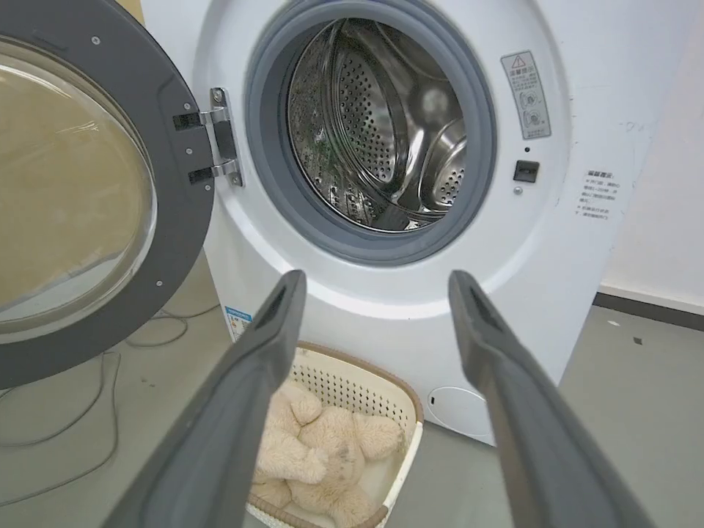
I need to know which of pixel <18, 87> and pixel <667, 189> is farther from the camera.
Of the pair pixel <18, 87> and pixel <667, 189>, the one farther out is pixel <667, 189>.

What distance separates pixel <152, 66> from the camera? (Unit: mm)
From the viewpoint of this photo, pixel <152, 66> is 422 millimeters away.

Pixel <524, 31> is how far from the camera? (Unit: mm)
The distance from the camera to pixel <524, 31> is 308 millimeters.

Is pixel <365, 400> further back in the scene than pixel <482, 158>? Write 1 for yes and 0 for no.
1

